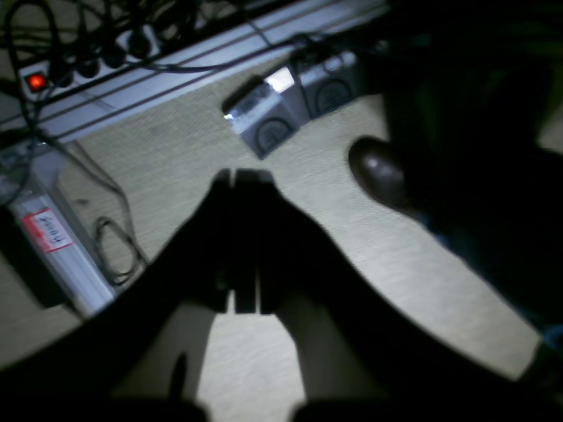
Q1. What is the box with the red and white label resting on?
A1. The floor

Q2. Tell me how far into the scene the spot at 180,131 sits, measured from the camera.
A2. The depth is 60.3 cm.

Q3. Check which of the spot at 395,197 and the spot at 380,222 is farther from the camera.
A3. The spot at 380,222 is further.

Q4. depth from camera for the dark shoe at 376,171
A4. The dark shoe at 376,171 sits about 65.8 cm away.

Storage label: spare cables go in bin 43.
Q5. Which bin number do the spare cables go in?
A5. The spare cables go in bin 43.

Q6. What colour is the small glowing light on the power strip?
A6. Red

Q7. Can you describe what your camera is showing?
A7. A dim view down at a pale floor with a power strip, dark cables, some boxy objects, a dark shoe and your dark gripper in the foreground.

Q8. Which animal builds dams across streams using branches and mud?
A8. Beavers build dams from branches and mud.

